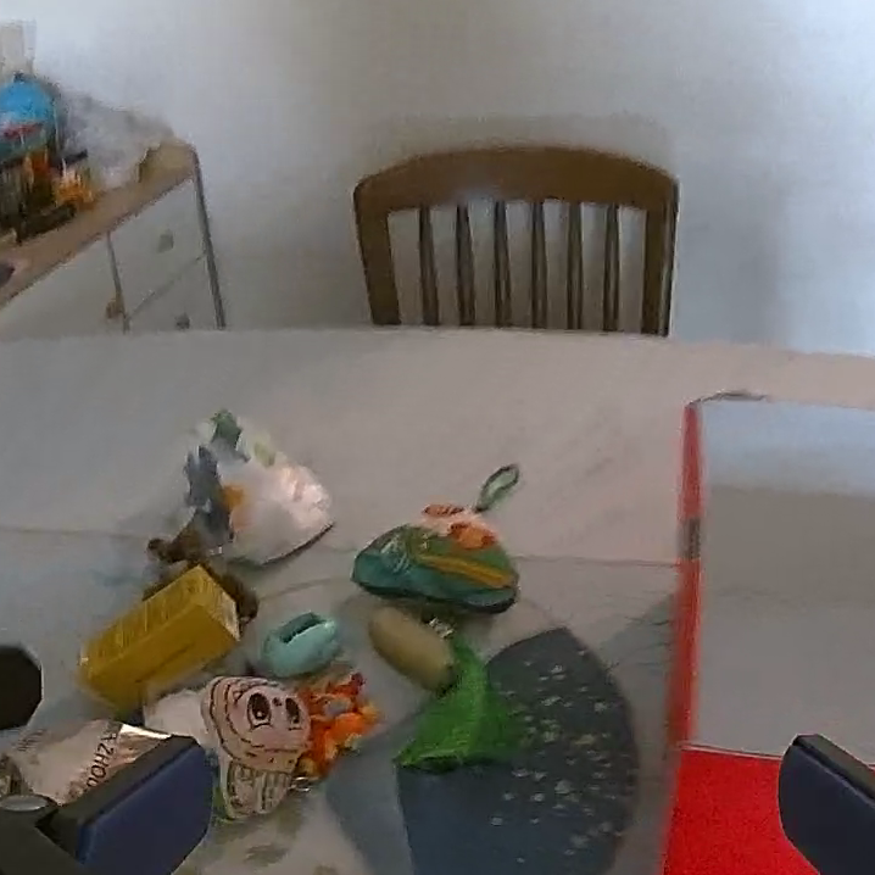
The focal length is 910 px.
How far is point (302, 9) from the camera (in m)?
1.20
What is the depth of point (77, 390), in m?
0.72
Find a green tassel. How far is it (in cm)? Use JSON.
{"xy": [464, 722], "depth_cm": 39.4}
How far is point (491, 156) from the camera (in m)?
1.20
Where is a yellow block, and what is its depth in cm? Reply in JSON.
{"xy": [160, 651], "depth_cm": 39.8}
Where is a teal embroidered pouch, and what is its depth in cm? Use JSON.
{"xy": [436, 566], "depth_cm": 44.3}
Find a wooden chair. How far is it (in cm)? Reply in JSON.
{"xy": [516, 240], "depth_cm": 128.9}
